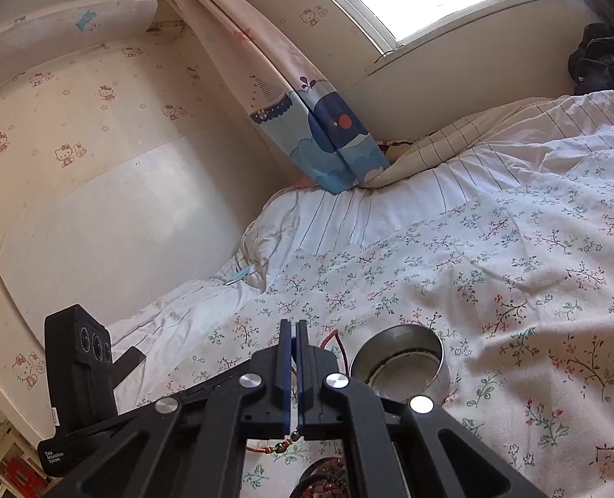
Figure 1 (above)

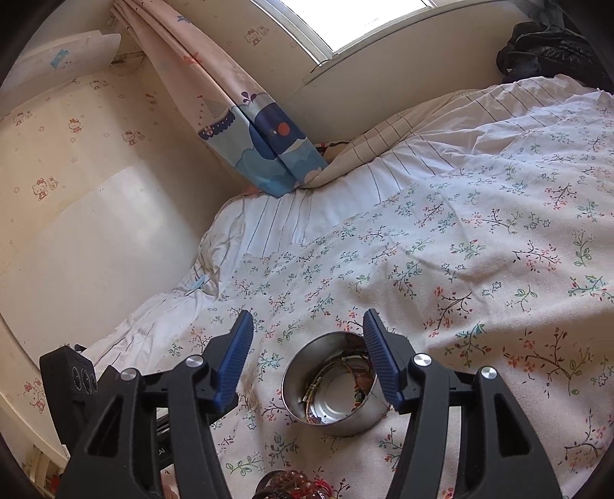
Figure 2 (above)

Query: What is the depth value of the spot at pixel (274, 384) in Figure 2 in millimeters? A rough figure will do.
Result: 257 mm
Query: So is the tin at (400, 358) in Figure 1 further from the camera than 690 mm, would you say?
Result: no
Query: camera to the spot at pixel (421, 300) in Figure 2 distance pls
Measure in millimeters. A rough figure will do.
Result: 229 mm
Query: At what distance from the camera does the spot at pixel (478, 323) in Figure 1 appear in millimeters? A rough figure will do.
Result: 248 mm
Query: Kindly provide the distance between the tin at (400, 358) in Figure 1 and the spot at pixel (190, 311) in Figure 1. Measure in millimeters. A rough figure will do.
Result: 500 mm
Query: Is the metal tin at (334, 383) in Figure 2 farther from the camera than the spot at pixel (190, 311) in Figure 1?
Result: no
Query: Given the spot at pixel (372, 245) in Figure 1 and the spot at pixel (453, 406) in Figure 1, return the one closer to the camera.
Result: the spot at pixel (453, 406) in Figure 1
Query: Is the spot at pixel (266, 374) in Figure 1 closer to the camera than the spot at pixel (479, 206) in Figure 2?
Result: yes
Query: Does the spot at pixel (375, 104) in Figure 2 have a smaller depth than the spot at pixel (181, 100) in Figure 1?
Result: yes
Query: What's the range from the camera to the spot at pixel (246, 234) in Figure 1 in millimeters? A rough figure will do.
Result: 995 mm
